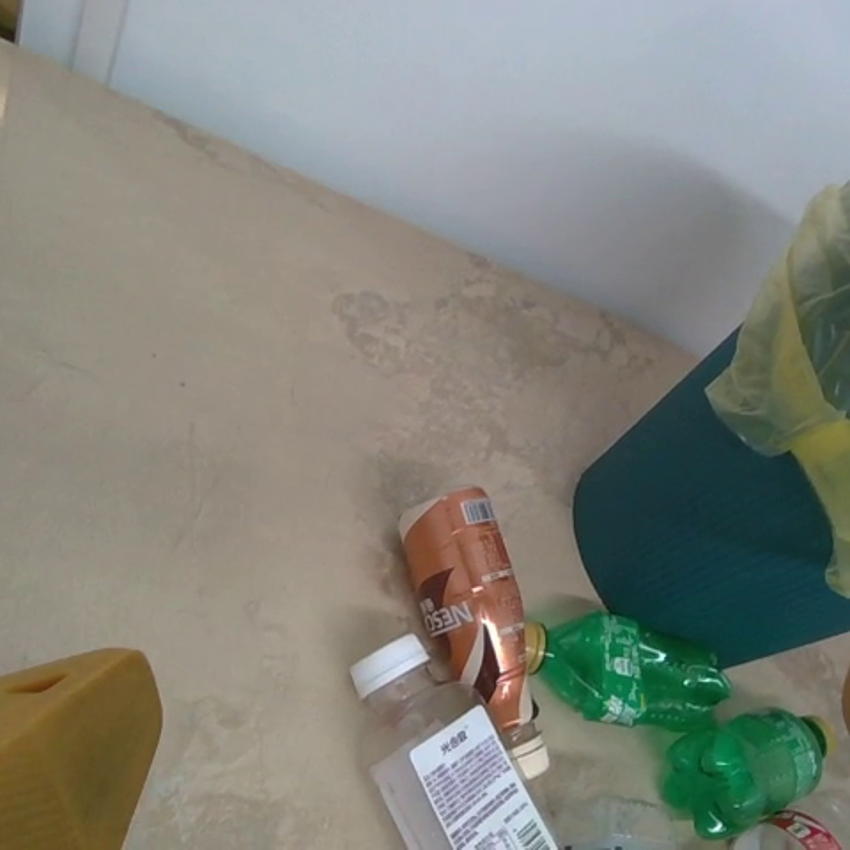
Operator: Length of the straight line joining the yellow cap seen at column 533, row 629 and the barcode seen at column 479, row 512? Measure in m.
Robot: approx. 0.085 m
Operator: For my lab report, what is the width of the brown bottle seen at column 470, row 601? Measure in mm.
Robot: approx. 46 mm
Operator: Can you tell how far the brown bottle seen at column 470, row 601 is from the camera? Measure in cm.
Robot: approx. 38.6 cm
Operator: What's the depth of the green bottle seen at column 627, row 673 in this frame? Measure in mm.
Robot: approx. 439 mm
